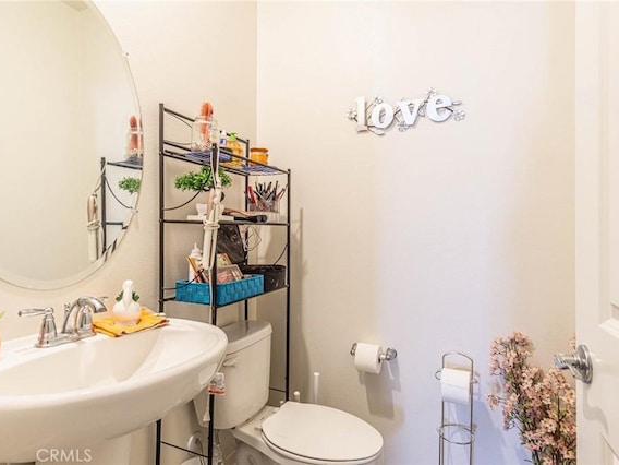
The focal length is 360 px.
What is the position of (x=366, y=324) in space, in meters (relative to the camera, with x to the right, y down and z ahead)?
(0.26, 0.43, 1.67)

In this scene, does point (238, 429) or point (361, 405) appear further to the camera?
point (361, 405)

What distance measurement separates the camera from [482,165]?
1.48m

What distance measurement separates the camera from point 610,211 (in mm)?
611

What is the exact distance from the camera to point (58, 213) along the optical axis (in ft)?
3.23

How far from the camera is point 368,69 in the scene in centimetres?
167

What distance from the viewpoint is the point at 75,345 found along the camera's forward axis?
883 millimetres

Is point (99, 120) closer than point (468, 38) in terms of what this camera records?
Yes

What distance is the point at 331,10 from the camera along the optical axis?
1.75 meters

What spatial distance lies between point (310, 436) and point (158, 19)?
1.62 metres

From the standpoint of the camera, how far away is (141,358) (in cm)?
101

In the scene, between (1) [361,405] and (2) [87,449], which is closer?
(2) [87,449]

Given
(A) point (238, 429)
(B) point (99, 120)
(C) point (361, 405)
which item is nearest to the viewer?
(B) point (99, 120)

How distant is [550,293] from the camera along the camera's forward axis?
1.38 m

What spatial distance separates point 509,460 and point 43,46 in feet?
6.89

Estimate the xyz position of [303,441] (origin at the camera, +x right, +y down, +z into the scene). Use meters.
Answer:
(-0.02, 0.76, 1.31)

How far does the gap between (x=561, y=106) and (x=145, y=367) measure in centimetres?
168

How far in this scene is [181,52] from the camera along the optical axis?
138cm

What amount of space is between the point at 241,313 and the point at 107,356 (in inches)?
35.0

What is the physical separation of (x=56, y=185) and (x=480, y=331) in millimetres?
1569

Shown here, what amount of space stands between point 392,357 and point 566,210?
900mm

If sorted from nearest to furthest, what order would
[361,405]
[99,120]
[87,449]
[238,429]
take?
1. [87,449]
2. [99,120]
3. [238,429]
4. [361,405]

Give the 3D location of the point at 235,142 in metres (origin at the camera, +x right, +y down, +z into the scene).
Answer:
(-0.29, -0.35, 1.42)
